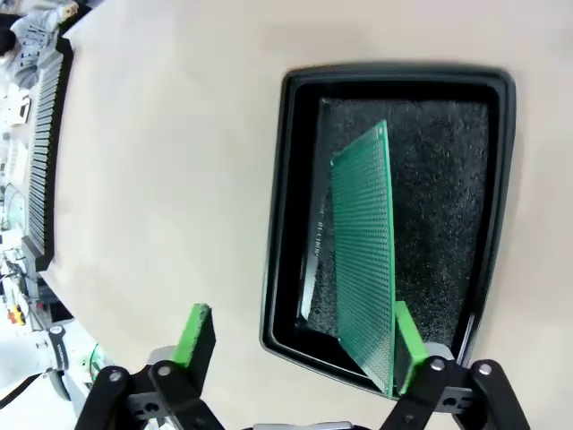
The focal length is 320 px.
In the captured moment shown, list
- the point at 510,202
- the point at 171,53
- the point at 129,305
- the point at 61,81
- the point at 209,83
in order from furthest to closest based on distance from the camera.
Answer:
1. the point at 61,81
2. the point at 129,305
3. the point at 171,53
4. the point at 209,83
5. the point at 510,202

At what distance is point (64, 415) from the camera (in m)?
2.223

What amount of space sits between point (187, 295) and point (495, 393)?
27.9cm

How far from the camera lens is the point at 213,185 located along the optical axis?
269mm

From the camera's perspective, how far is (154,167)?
318mm

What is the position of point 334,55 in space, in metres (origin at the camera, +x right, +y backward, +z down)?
(0.032, -0.200, -0.113)

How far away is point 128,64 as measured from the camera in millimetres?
351

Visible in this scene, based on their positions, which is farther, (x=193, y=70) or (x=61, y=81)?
(x=61, y=81)

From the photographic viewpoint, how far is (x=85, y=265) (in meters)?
0.446

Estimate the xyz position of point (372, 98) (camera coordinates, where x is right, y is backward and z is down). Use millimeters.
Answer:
(51, -183, -75)

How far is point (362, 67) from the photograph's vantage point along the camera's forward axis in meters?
0.165

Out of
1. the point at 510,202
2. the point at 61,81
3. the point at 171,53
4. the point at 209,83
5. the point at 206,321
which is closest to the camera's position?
the point at 206,321

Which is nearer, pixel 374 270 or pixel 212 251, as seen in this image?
pixel 374 270

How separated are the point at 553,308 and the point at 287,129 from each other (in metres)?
0.196

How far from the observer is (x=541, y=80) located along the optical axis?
0.129 meters

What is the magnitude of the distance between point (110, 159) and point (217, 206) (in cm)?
21.7

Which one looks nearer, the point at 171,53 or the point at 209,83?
the point at 209,83

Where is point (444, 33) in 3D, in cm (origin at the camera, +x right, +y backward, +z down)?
(9.6, -15.7, -11.5)

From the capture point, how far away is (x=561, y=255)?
13.2 centimetres

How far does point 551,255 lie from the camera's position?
0.136 meters

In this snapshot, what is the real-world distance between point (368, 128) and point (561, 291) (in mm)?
154

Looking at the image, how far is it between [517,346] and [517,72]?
0.160 m

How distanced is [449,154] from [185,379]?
0.547ft
